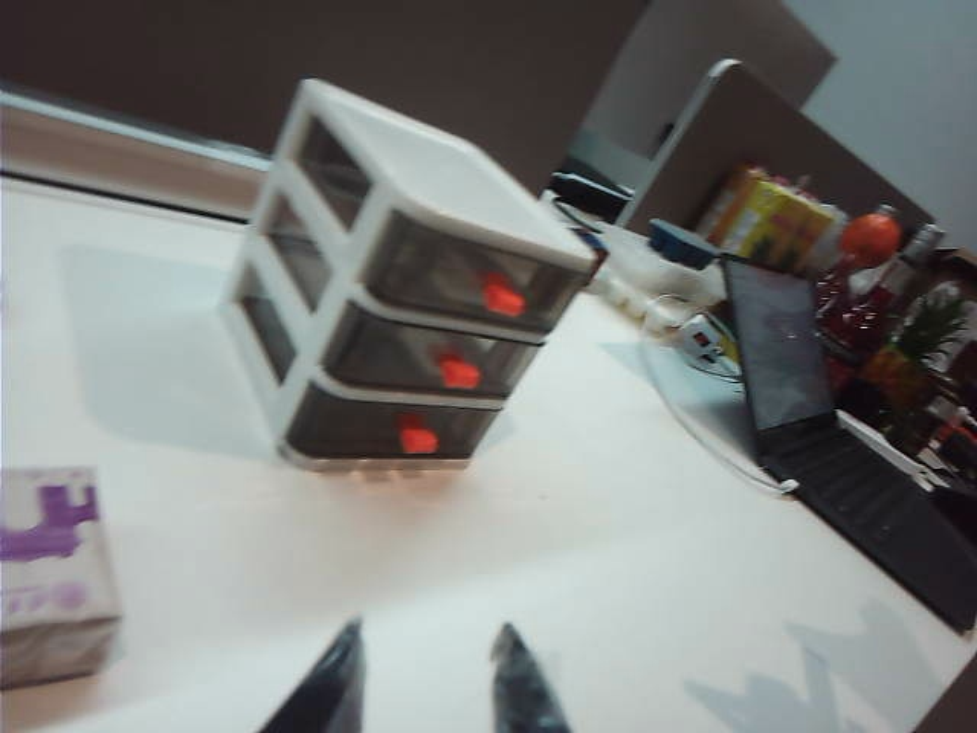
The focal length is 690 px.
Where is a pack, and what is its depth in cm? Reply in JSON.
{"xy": [49, 573], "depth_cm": 22.5}
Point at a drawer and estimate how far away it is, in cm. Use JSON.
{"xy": [414, 292], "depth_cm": 33.9}
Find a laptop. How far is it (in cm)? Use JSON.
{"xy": [825, 414], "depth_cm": 87.1}
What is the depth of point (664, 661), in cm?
38.7
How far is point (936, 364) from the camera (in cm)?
99.6
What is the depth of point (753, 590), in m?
0.50
